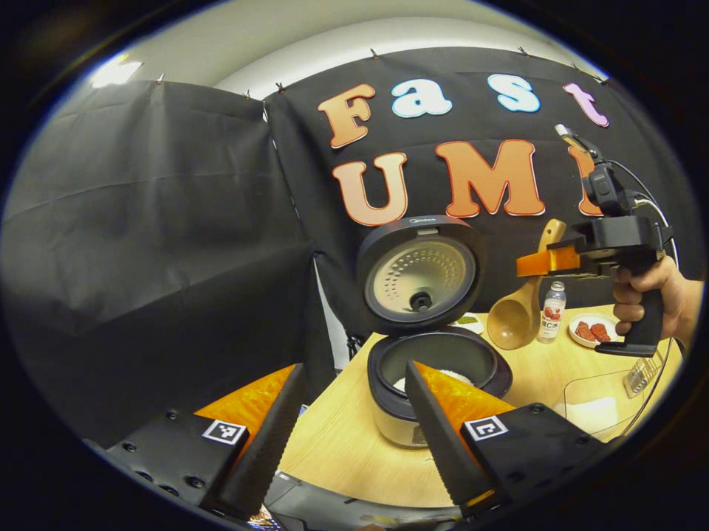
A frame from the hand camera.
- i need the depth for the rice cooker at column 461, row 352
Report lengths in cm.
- about 40.0 centimeters
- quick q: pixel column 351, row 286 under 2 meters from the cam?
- yes
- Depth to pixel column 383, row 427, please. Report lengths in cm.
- about 29.6 centimeters
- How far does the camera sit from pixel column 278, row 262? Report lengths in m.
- about 0.919 meters
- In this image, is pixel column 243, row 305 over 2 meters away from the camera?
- no
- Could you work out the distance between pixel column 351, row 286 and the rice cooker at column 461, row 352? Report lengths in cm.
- about 80.0 centimeters
